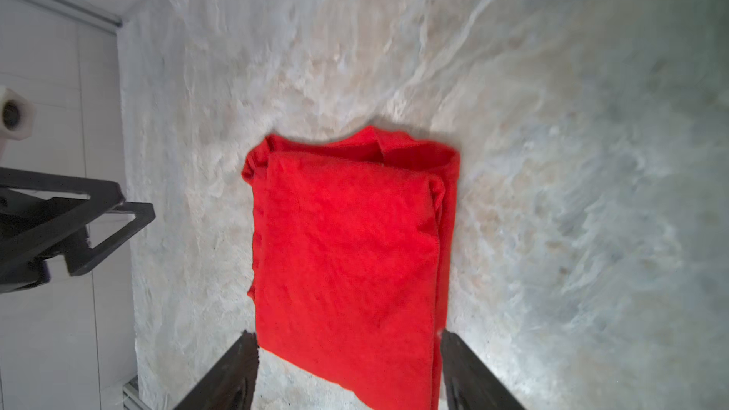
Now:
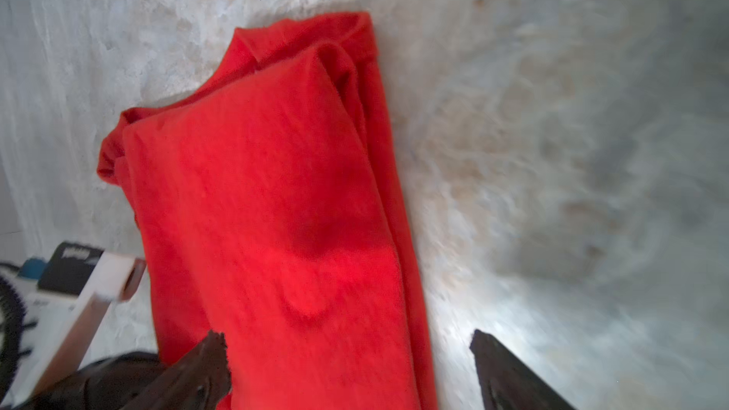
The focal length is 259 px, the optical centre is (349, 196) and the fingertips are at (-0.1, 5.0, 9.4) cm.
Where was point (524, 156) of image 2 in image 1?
[525, 212]
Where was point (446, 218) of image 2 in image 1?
[476, 243]
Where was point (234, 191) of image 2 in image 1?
[345, 226]
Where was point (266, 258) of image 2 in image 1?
[355, 273]
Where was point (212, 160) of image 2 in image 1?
[335, 202]
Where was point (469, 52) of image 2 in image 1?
[496, 150]
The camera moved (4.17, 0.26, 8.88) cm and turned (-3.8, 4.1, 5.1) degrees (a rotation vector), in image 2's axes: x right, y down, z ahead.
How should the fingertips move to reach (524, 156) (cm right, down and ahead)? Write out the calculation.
Match in image 1: (525, 212)
Lens distortion: small
Without the rotation = (525, 212) rotated by (3.8, -4.1, -5.1) degrees = (499, 180)
Shift in x = 499 - 524 = -25 px
Pixels from centre = 499 - 349 = 150 px
Depth = (focal length * move right - pixels from centre * move ahead) / shift = (259 * 4.17 - 150 * 8.88) / (-25) = (1080.03 - 1332) / (-25) = -251.97 / (-25) = 10.1 cm
Right of the camera = (x - centre x) * depth / focal length = (524 - 349) * 10.1 / 259 = 6.8 cm
Down from the camera = (y - centre y) * depth / focal length = (156 - 196) * 10.1 / 259 = -1.6 cm
From the fingertips = (right, down, depth) - fingertips = (6.8, -1.6, 10.1) - (-0.1, 5.0, 9.4) = (6.9, -6.6, 0.7) cm
Between the fingers? no
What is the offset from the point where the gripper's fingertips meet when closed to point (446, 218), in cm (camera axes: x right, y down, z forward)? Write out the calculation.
Match in image 1: (476, 243)
Lens distortion: small
Without the rotation = (476, 243) rotated by (3.8, -4.1, -5.1) degrees = (456, 214)
Shift in x = 456 - 446 = 10 px
Pixels from centre = 456 - 349 = 107 px
Depth = (focal length * move right - pixels from centre * move ahead) / shift = (259 * 4.17 - 107 * 8.88) / 10 = (1080.03 - 950.16) / 10 = 129.87 / 10 = 13.0 cm
Right of the camera = (x - centre x) * depth / focal length = (446 - 349) * 13.0 / 259 = 4.9 cm
Down from the camera = (y - centre y) * depth / focal length = (218 - 196) * 13.0 / 259 = 1.1 cm
From the fingertips = (right, down, depth) - fingertips = (4.9, 1.1, 13.0) - (-0.1, 5.0, 9.4) = (5.0, -3.9, 3.6) cm
Between the fingers? no
